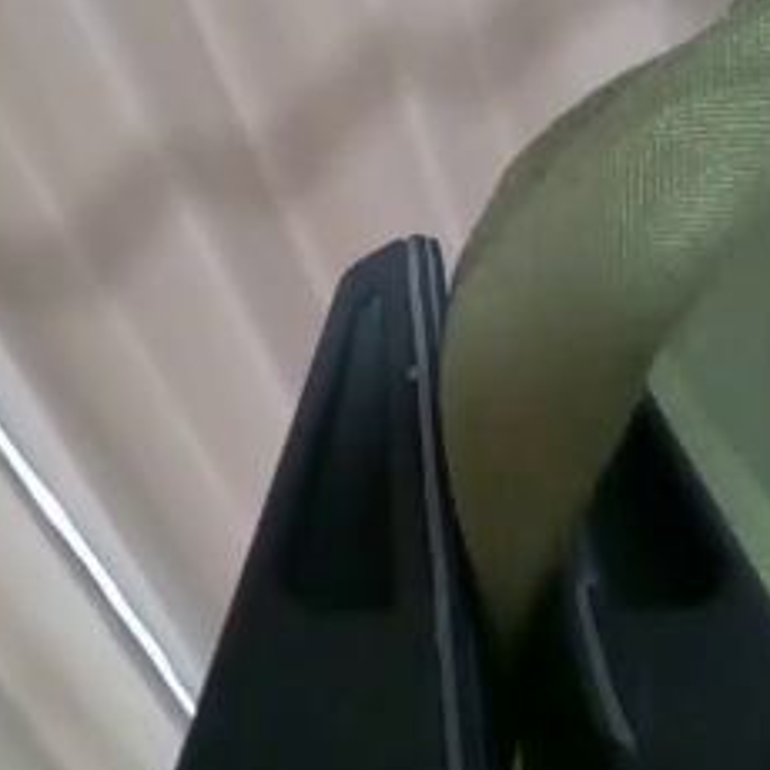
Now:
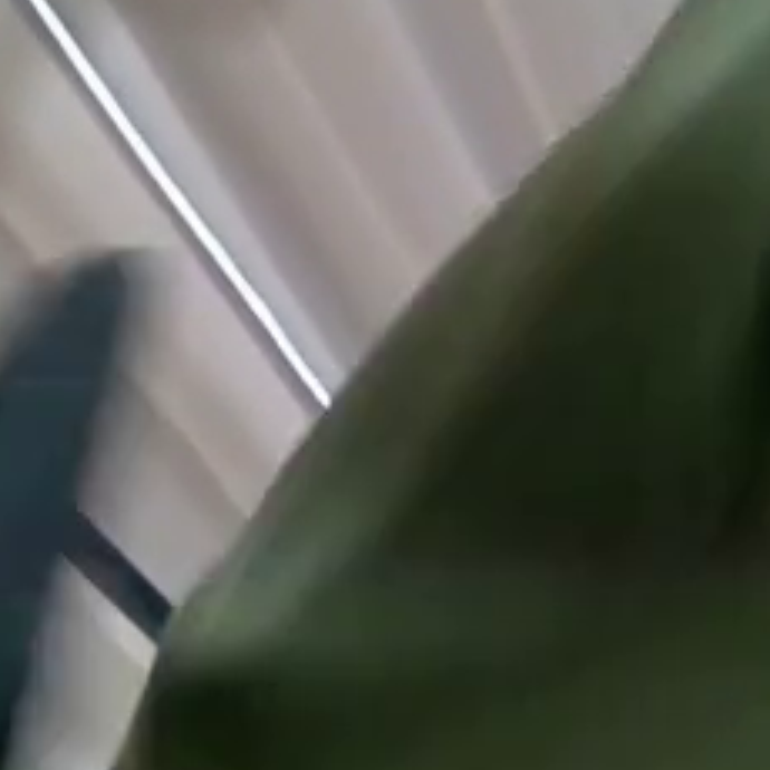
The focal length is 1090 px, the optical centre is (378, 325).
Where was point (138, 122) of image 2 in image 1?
out of view
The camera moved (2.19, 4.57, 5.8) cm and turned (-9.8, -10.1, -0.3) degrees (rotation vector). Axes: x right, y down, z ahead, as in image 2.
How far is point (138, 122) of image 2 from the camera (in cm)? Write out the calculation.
In image 1: out of view, so can't triangulate
Depth: about 68.8 cm
